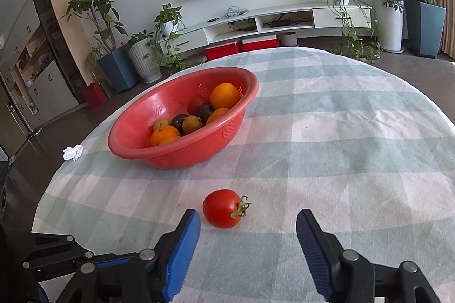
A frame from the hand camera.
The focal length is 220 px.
Prompt: With x counting up from the image's left edge, would assigning the red tomato at column 225, row 207's x to the white tissue by mistake give an x that is too small or too large?
Response: too large

Prompt: Would tapping the white tissue from the left move it closer to the middle of the image?
Response: yes

Prompt: Relative to the red tomato at column 225, row 207, does the white tissue belong to the background or the foreground of the shot?
Response: the background

